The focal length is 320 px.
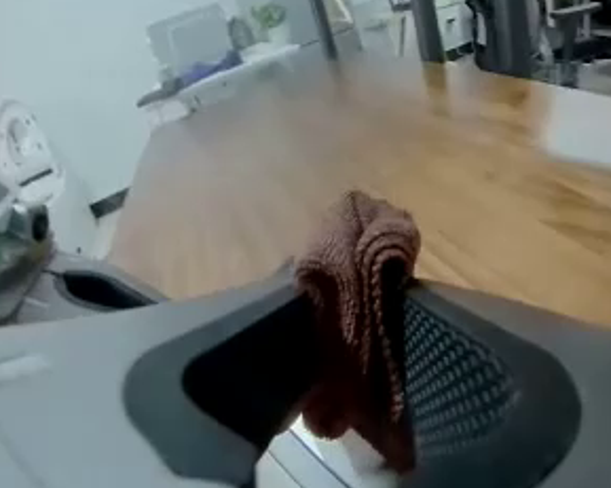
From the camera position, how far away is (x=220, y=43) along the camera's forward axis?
109.2cm

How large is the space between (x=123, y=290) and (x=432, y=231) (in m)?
0.225

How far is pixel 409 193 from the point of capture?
0.278 metres

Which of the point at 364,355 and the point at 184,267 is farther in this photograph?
the point at 184,267

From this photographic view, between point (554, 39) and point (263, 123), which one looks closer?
point (263, 123)

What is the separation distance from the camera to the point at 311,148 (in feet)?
1.330

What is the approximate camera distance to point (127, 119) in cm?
198.1

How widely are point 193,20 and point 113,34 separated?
1.126 meters

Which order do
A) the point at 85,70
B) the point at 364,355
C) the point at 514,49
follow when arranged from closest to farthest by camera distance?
1. the point at 364,355
2. the point at 514,49
3. the point at 85,70

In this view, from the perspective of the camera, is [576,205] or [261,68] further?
[261,68]

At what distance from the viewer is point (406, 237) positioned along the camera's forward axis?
102 mm

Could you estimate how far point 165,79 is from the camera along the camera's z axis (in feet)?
3.290

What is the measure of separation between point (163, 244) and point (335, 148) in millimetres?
227

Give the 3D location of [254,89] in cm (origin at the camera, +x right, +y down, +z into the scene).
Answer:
(-14.1, -38.3, 75.1)

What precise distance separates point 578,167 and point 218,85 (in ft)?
3.669

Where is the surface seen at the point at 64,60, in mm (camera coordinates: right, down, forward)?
(-1634, -1031, 1633)

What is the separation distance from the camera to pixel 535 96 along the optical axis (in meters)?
0.311

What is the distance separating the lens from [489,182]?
0.248 meters

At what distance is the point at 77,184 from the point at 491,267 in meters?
2.593

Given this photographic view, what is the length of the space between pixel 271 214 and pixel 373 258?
0.235 meters

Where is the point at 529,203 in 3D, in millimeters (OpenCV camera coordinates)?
(173, -21, 215)

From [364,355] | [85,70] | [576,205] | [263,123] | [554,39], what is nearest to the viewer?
[364,355]

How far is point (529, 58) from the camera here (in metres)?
0.357
